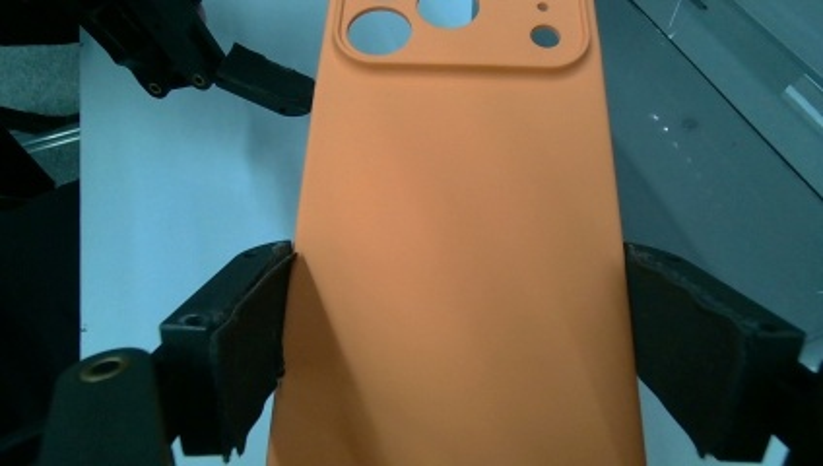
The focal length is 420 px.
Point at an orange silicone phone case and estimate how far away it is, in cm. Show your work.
Position in the image: (459, 344)
Opposite edges: (297, 233), (620, 233)
Size in pixels = 620 − 297 = 323 px
Actual size ≈ 6.4 cm
Depth = focal length × actual size / size in pixels = 420 × 6.4 / 323 = 8.3 cm
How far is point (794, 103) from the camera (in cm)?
22.0
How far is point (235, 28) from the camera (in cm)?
27.9
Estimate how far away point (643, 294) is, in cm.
7.7
